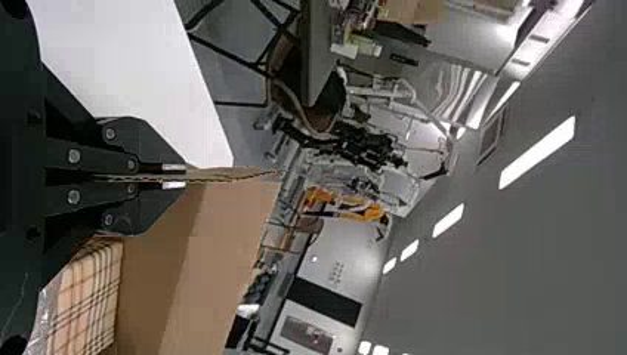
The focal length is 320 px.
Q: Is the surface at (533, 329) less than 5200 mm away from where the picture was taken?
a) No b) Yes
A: b
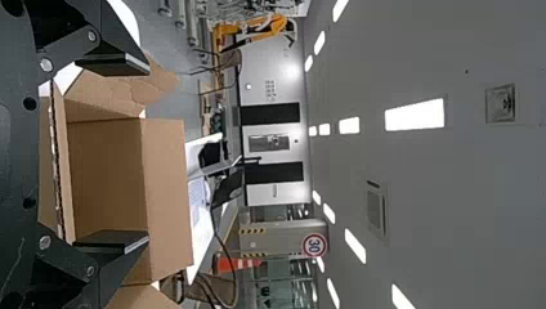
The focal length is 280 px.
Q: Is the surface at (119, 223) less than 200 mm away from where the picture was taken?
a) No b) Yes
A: a
